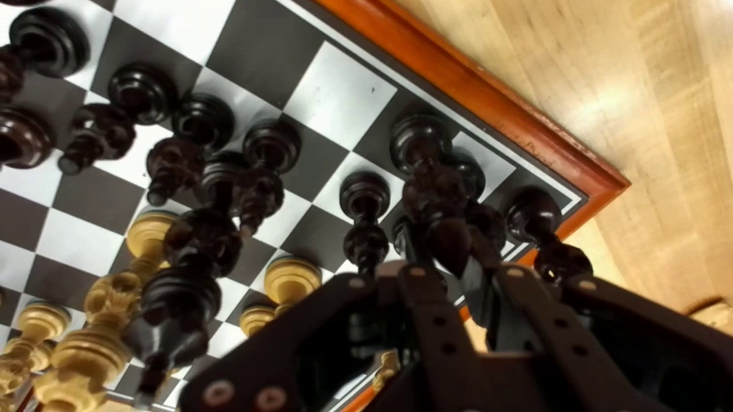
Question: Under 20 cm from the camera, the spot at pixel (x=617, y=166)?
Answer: Nope.

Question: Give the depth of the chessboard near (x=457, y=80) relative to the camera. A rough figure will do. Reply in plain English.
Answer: Roughly 20 cm from the viewpoint.

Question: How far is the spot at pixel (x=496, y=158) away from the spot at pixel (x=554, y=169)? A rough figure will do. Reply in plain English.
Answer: It comes to 4 cm.

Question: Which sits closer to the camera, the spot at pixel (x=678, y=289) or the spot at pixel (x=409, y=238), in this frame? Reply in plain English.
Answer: The spot at pixel (x=409, y=238) is nearer.

